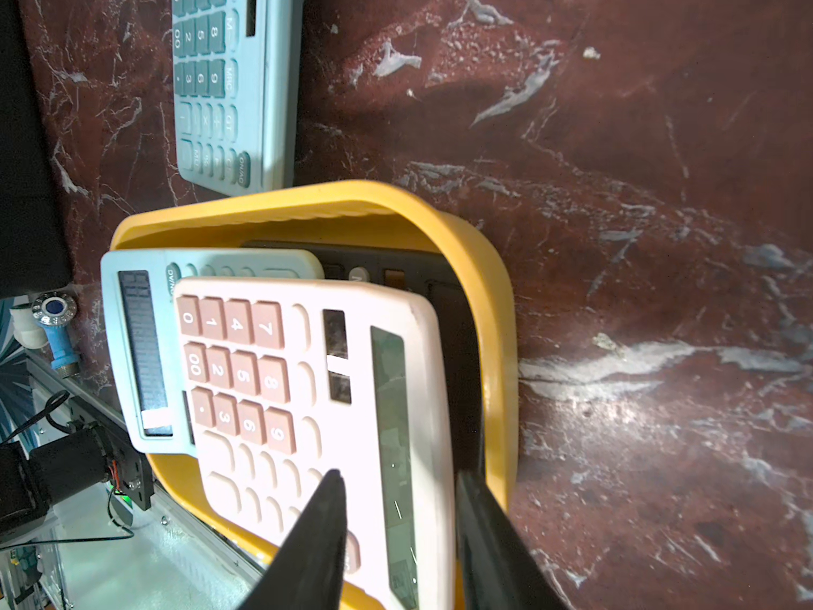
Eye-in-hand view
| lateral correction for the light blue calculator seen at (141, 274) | Left by 15.0 cm |
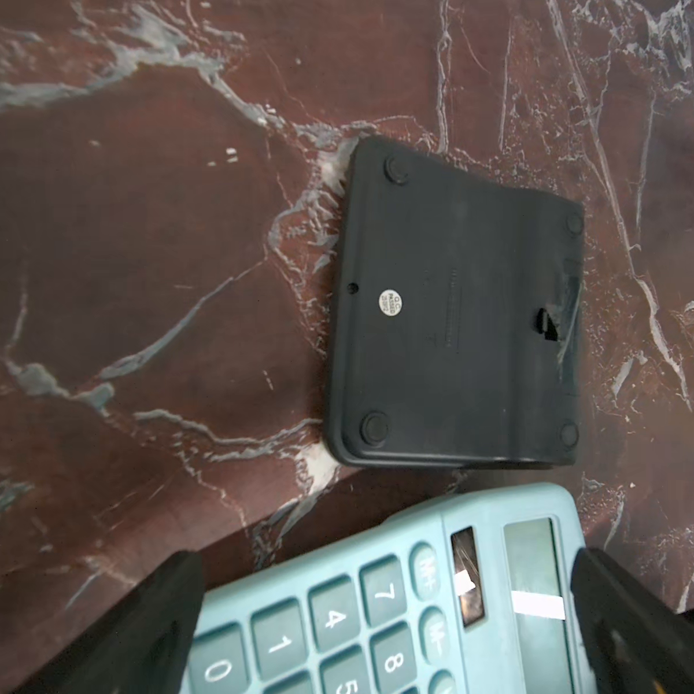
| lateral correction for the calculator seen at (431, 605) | Right by 1.6 cm |
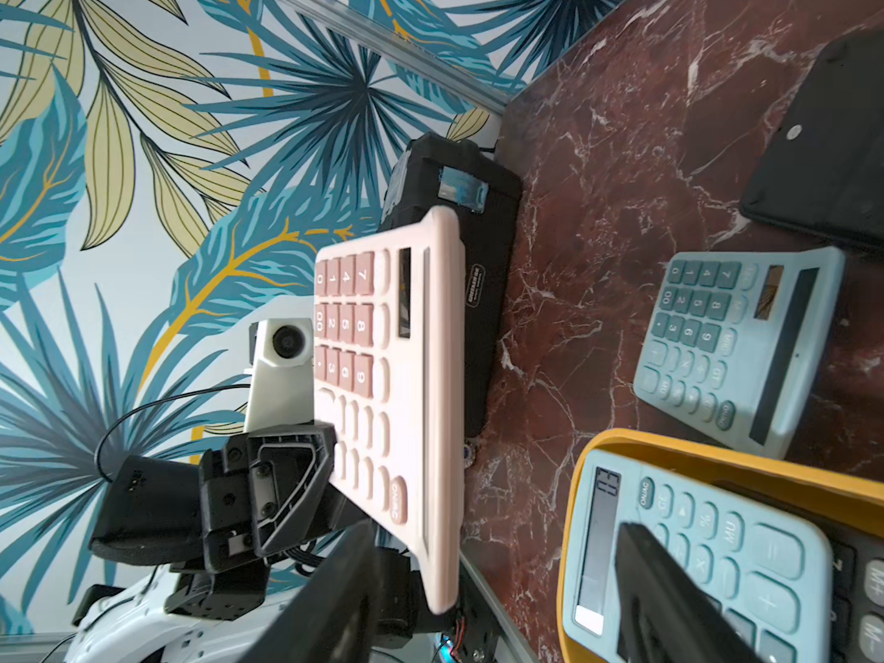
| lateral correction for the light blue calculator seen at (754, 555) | Right by 12.9 cm |
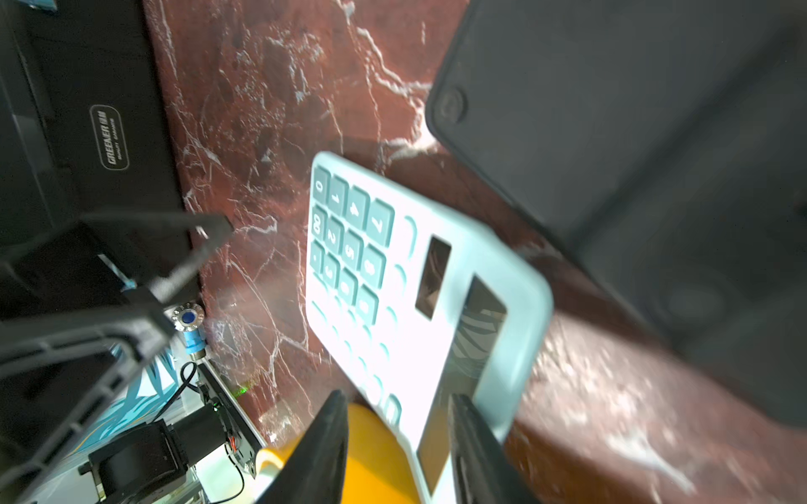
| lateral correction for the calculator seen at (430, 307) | Right by 1.3 cm |
